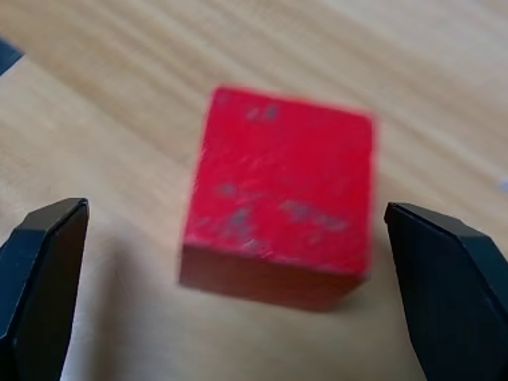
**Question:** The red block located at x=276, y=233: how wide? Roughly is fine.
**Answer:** I'd put it at 4 cm.

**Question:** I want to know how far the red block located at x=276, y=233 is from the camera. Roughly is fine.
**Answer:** Roughly 11 cm from the viewpoint.

